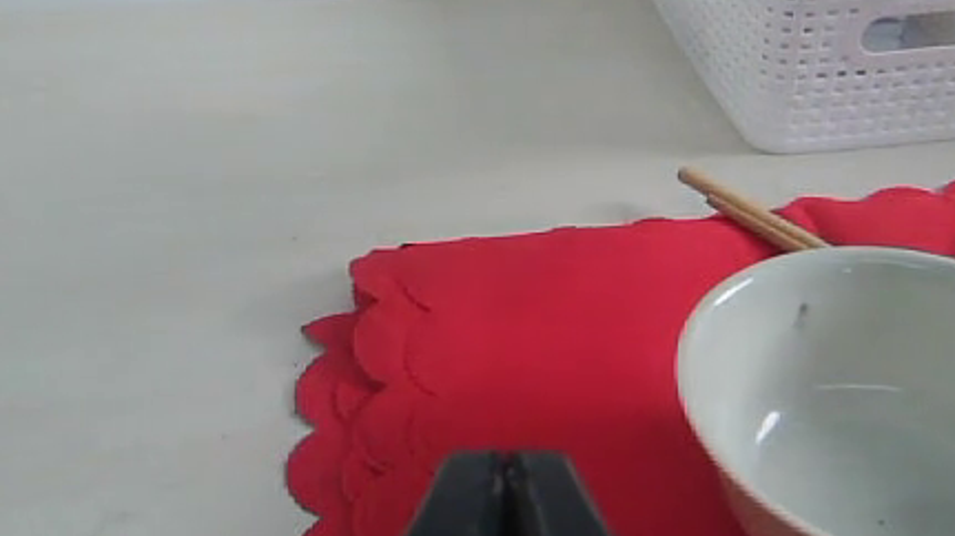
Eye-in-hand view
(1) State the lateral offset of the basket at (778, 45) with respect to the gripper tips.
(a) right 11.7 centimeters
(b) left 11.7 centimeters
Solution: a
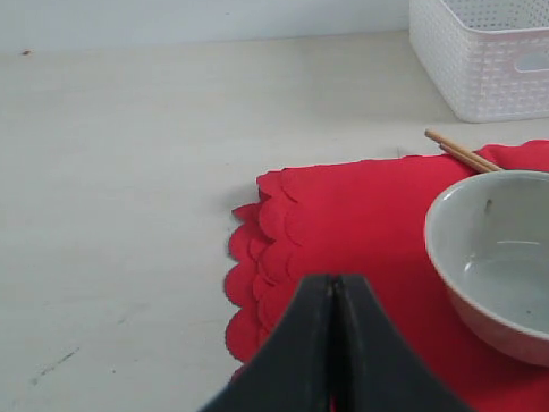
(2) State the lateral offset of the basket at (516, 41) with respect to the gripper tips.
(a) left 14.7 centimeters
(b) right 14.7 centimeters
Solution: b
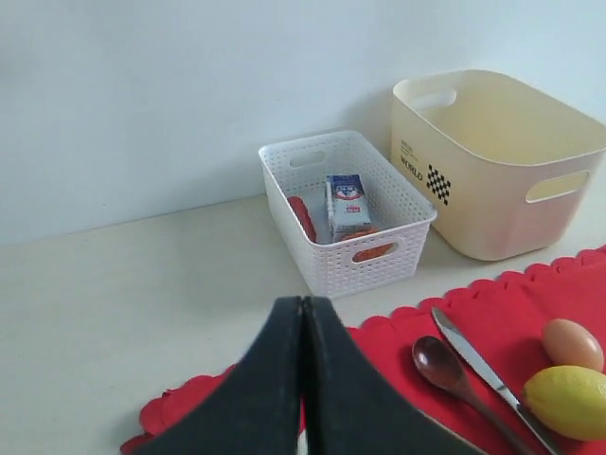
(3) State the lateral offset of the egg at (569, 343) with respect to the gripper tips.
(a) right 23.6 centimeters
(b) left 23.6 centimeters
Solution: a
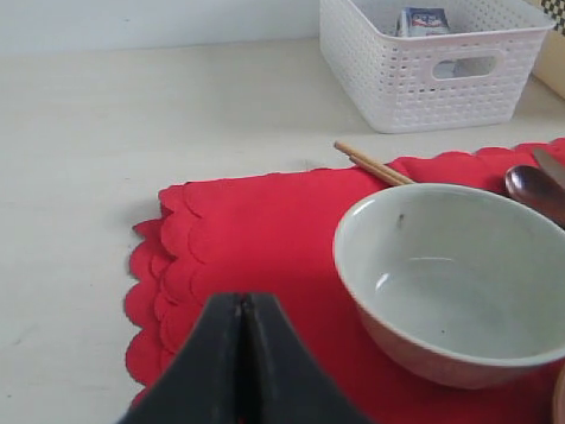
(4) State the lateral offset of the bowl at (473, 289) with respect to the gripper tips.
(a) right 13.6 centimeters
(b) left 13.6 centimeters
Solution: a
